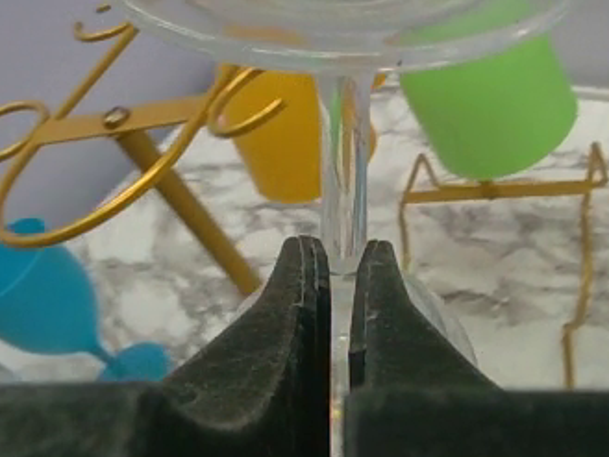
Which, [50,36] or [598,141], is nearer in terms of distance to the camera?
[598,141]

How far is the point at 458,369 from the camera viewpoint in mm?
82

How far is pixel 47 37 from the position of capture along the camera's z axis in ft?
2.749

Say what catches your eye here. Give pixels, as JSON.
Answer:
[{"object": "stem", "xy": [345, 150]}]

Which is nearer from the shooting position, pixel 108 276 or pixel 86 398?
pixel 86 398

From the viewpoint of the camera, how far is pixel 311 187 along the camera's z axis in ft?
1.387

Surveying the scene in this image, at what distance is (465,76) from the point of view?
0.333 m

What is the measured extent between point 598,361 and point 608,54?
295mm

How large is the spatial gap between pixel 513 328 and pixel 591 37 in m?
0.280

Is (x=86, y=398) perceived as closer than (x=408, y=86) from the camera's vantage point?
Yes

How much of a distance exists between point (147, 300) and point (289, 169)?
0.344 m

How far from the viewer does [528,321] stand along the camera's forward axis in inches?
20.27

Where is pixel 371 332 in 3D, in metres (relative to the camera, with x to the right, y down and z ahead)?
(0.009, 0.013, 0.095)

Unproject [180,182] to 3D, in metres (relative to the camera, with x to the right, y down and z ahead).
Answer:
(-0.044, -0.017, 0.263)

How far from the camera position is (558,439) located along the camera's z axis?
0.102ft

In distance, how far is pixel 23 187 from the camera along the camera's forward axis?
33.55 inches

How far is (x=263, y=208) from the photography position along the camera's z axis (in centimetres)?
73.6

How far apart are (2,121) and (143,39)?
7.98 inches
